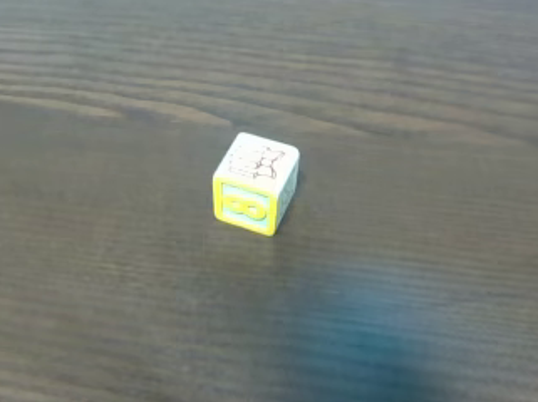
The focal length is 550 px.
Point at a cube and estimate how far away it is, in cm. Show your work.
Position in the image: (260, 161)
Endpoints: (240, 226), (269, 139)
Size in the image = sqrt((269 - 240)**2 + (226 - 139)**2) = 92 px
Real size ~ 4.2 cm
Depth = focal length * real size / size in the image = 550 * 4.2 / 92 = 25.1 cm
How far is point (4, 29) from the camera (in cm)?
35.5
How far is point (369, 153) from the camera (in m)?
0.286
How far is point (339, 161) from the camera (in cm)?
28.2
